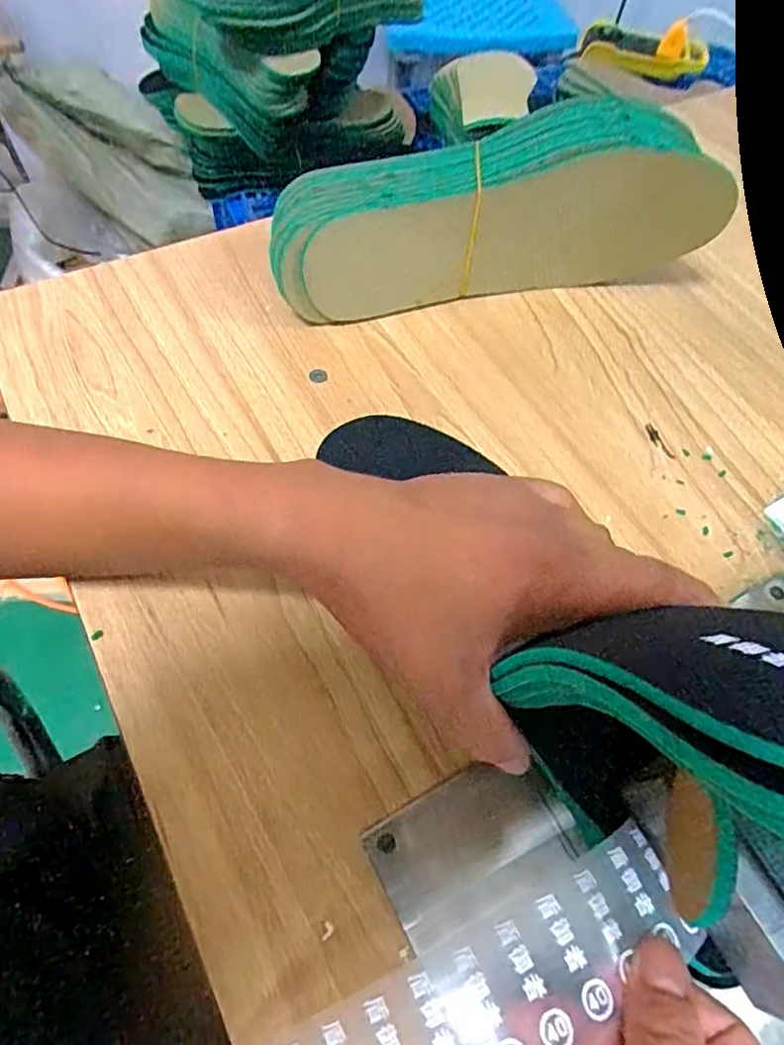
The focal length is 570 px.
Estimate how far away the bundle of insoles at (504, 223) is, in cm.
34.4
